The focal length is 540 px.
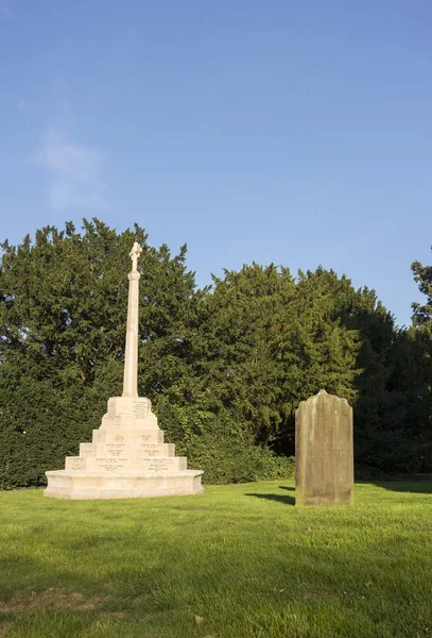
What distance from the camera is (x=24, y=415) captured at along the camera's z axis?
71.0 feet

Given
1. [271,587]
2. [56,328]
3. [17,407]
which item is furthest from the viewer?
[56,328]

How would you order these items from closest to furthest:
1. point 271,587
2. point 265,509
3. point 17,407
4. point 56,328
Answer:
1. point 271,587
2. point 265,509
3. point 17,407
4. point 56,328

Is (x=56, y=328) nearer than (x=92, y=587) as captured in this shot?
No

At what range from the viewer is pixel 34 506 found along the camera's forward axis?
12.6 metres

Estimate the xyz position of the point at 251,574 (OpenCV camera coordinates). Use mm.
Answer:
(330, 2406, 5090)

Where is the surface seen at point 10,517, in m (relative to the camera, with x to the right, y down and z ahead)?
(-3.91, 3.76, 10.25)

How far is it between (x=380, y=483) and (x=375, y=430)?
595cm

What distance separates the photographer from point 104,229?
97.0ft

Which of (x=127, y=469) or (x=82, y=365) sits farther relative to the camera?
(x=82, y=365)

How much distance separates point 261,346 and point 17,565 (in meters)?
20.9

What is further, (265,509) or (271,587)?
(265,509)

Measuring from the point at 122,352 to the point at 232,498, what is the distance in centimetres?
1547

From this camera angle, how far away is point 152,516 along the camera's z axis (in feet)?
31.3

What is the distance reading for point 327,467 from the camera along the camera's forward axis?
10227 mm

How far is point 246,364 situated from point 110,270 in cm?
815

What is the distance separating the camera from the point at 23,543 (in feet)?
23.7

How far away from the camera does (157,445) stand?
57.8 ft

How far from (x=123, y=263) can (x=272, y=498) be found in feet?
60.3

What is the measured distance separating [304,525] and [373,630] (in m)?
3.83

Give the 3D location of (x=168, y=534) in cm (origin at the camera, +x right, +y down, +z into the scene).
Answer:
(-66, 299, 750)

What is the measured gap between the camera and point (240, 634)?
12.4 feet

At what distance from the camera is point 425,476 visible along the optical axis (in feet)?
80.4
